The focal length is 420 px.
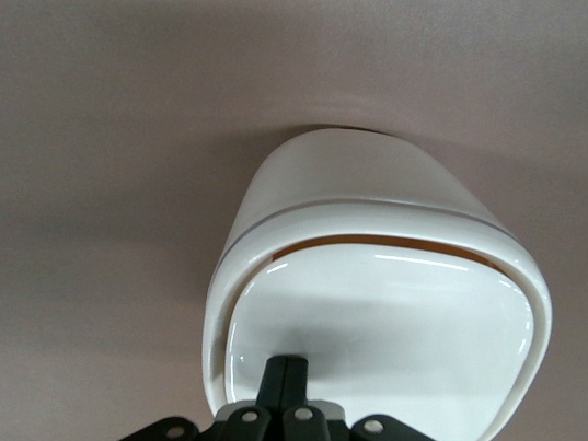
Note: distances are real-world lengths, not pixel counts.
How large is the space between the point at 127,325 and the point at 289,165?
0.215 meters

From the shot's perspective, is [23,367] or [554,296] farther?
[23,367]

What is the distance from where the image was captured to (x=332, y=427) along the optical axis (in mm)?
110

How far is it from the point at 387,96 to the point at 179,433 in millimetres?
207

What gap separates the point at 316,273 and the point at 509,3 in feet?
0.624

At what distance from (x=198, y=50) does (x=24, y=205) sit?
16.1 cm

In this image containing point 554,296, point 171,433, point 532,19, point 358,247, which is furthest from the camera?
point 554,296

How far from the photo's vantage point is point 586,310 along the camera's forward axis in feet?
1.015

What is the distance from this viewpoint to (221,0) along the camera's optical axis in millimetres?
228

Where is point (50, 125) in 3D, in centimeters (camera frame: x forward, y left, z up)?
(26.4, 14.8, 5.8)

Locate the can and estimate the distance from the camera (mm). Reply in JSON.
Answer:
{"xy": [377, 247], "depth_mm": 135}

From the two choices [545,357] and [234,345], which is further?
[545,357]

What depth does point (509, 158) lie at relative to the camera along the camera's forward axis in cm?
25.9

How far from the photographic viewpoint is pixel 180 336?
13.28 inches

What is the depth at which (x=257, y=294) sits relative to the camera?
14.5 centimetres

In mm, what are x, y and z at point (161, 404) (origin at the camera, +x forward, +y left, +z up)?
(375, 117, -163)

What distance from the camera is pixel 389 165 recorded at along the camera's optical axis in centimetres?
19.0

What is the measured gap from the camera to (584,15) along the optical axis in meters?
0.221
